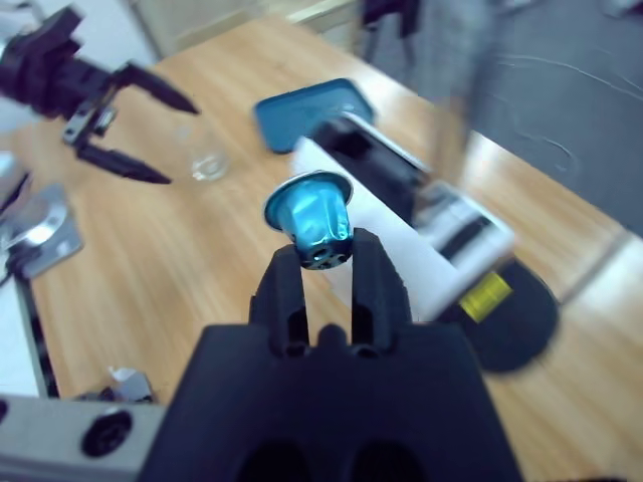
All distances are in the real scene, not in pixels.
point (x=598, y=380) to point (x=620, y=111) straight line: 2.146 m.
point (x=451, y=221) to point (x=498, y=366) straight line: 0.114 m.
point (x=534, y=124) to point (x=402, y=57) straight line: 0.975 m.
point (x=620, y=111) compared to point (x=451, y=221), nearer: Point (x=451, y=221).
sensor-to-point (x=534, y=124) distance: 1.665 m.
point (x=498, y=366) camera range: 0.222 m.
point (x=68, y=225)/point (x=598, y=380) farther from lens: Point (x=68, y=225).
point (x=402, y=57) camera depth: 2.038 m.
